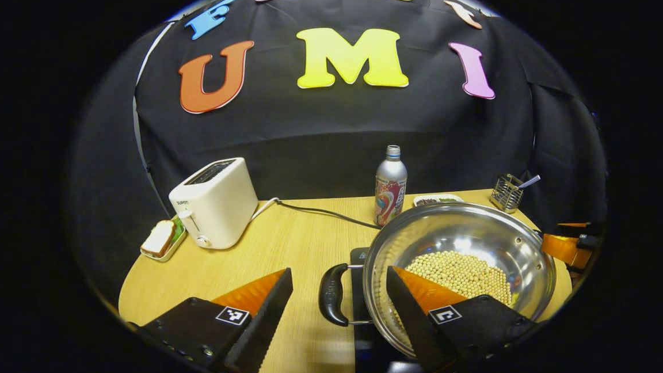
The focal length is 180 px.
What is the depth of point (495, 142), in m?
0.488
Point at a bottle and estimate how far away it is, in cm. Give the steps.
Location: (391, 175)
Edge pixels: (375, 185), (405, 185)
Size in the image = 405 - 375 = 30 px
True size ~ 5.6 cm
Depth = focal length * true size / size in the image = 180 * 5.6 / 30 = 33.6 cm
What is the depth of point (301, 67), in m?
0.423
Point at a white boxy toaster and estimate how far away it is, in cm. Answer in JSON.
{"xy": [214, 198], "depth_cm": 28.0}
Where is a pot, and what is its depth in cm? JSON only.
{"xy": [468, 228], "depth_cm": 23.0}
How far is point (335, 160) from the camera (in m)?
0.570
